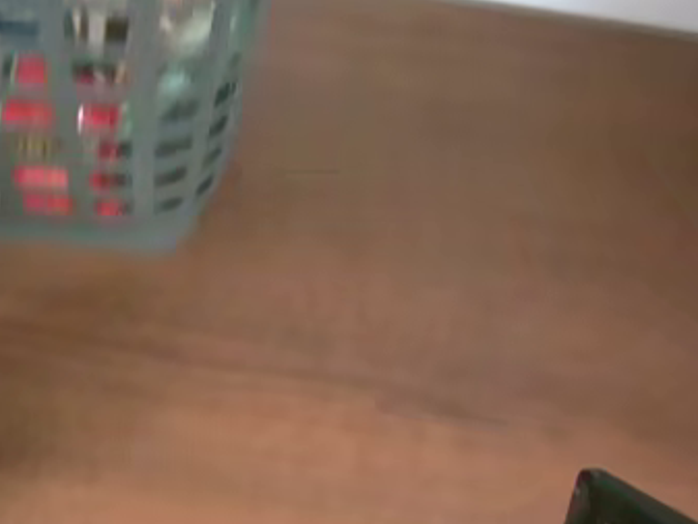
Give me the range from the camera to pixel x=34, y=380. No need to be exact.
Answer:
0.32 m.
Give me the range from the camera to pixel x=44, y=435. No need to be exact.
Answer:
0.31 m.
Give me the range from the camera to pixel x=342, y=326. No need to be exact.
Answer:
0.39 m.
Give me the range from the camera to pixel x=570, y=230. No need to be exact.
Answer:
0.48 m.
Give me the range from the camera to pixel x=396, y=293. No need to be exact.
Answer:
0.41 m.
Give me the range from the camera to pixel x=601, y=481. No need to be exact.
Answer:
0.10 m.
